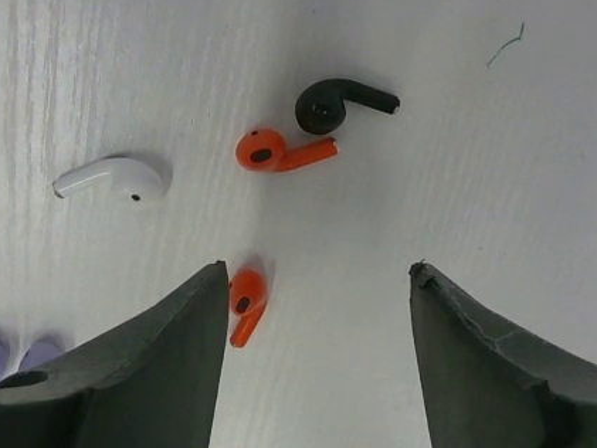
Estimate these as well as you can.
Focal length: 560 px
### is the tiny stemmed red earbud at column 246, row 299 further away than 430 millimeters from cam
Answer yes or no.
no

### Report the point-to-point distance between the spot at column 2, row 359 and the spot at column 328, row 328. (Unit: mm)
113 millimeters

